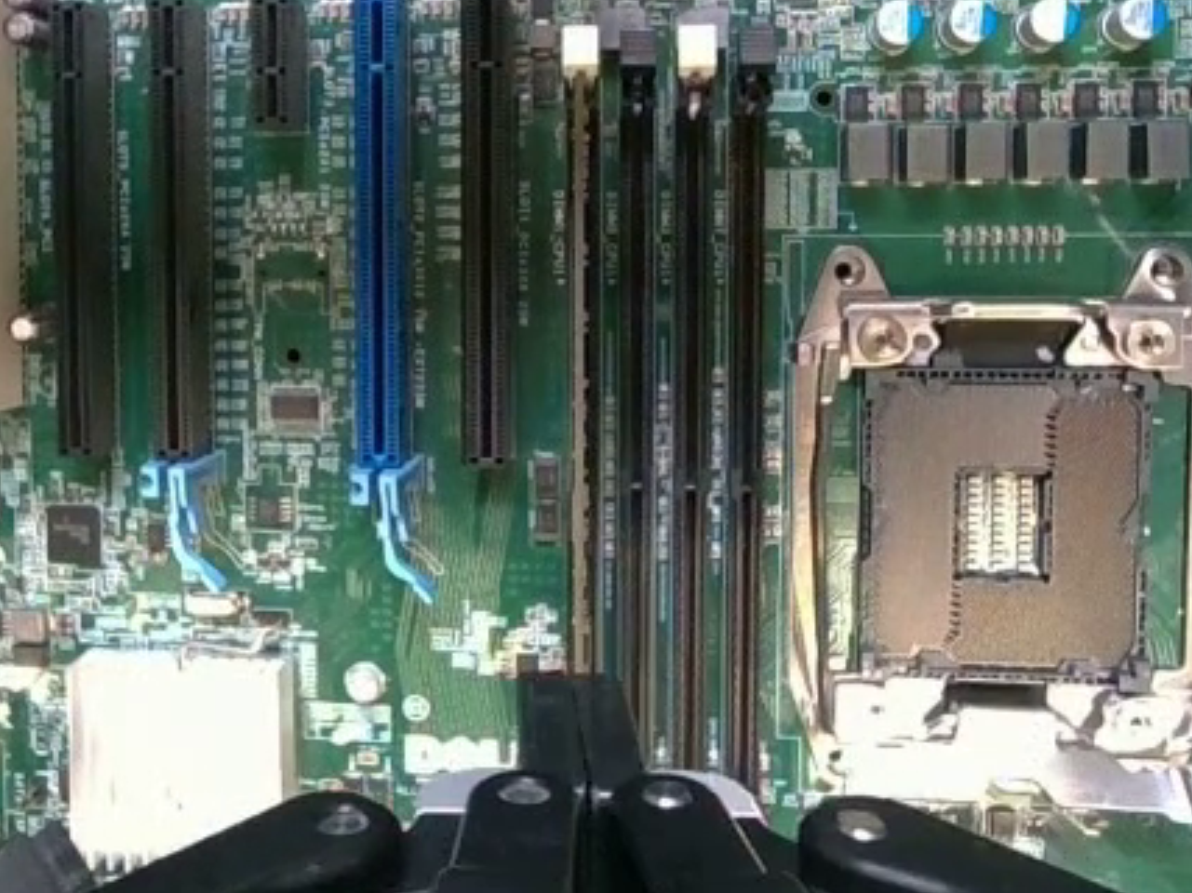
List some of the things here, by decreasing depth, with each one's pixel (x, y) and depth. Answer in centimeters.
1. black PCIe slot: [85, 205]; 21.8 cm
2. black PCIe slot: [180, 126]; 21.3 cm
3. cylindrical capacitor: [897, 26]; 19.7 cm

